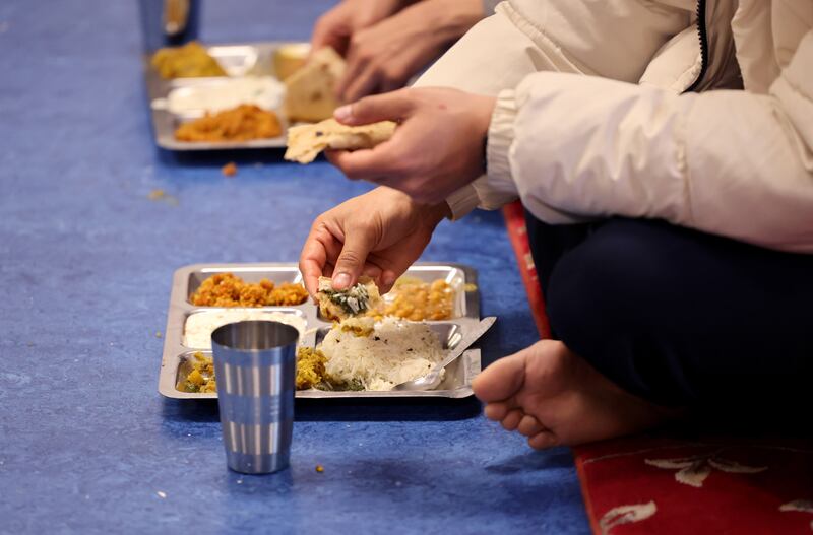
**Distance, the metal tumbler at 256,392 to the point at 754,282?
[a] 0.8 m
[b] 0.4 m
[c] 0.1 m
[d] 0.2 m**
[b]

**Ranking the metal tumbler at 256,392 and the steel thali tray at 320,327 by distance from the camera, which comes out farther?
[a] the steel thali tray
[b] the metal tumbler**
[a]

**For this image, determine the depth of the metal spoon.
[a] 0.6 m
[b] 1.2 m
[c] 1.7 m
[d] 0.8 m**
[c]

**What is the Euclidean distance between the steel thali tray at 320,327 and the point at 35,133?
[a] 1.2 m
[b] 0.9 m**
[b]

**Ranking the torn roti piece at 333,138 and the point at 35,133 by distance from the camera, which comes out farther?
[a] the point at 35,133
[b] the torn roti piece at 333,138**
[a]

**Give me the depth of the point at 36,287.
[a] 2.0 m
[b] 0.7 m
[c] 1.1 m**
[a]

